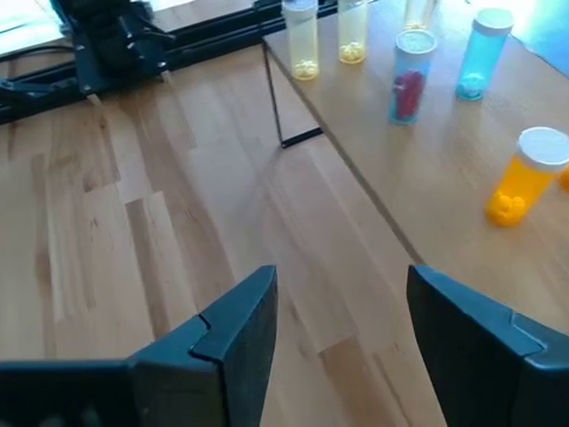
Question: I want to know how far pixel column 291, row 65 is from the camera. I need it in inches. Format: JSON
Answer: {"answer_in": 13.2}

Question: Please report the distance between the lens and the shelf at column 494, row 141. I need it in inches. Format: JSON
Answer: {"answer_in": 10.3}

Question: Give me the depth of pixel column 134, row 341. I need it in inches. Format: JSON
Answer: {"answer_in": 14.4}

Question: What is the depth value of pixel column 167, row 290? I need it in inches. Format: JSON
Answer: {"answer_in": 15.3}

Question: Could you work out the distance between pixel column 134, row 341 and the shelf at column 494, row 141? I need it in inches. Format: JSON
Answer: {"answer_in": 13.8}

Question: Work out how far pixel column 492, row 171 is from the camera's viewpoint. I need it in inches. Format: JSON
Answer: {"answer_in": 9.8}

